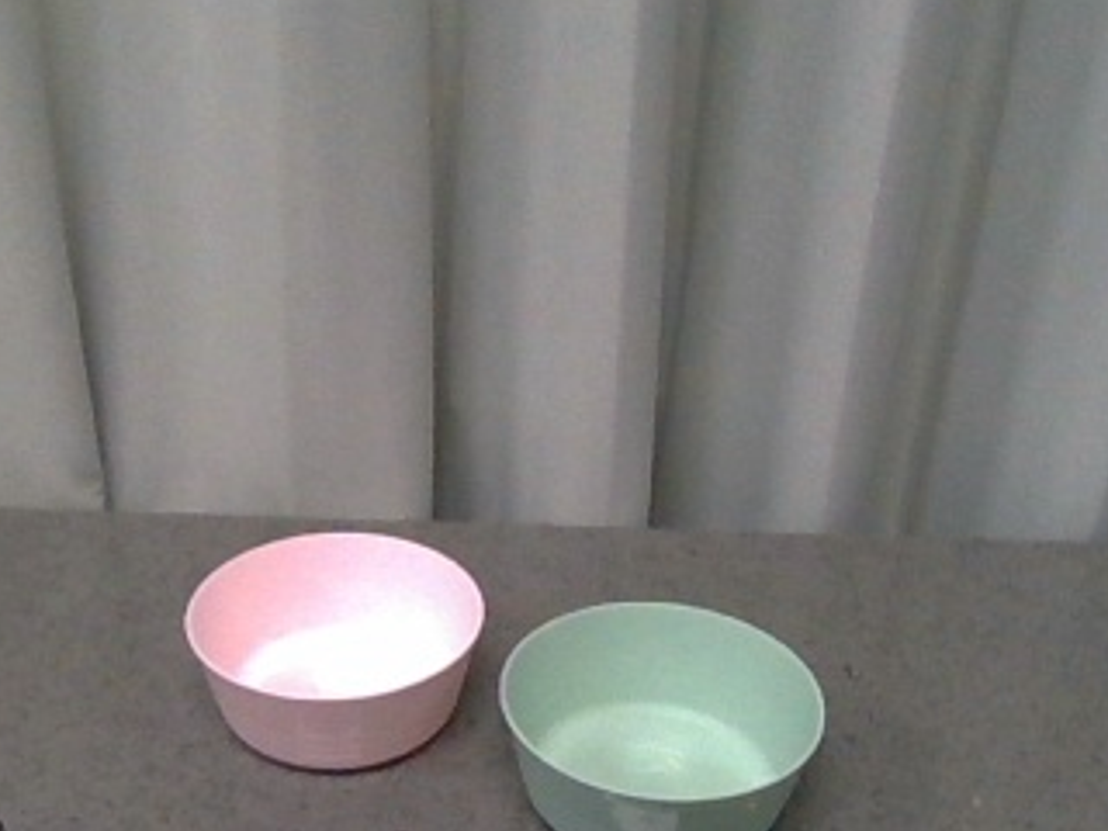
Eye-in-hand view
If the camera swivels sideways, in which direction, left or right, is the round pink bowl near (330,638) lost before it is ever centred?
Right
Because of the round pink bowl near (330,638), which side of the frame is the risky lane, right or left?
Left
